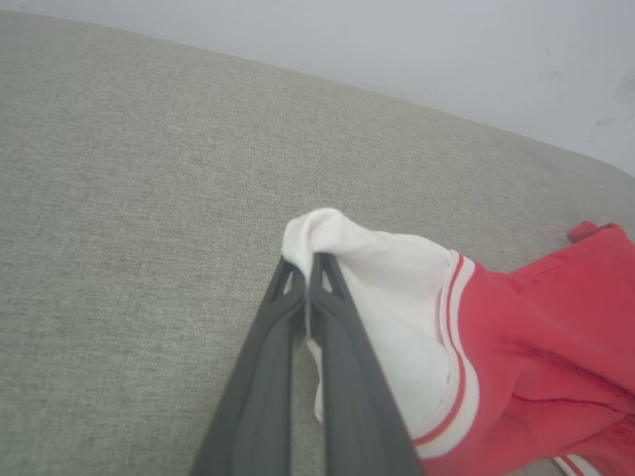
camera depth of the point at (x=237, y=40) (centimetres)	52.0
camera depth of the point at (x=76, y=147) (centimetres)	21.5
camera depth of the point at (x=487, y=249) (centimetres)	26.6
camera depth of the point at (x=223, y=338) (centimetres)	16.8
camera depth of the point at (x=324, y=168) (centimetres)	27.2
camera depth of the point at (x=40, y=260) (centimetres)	16.4
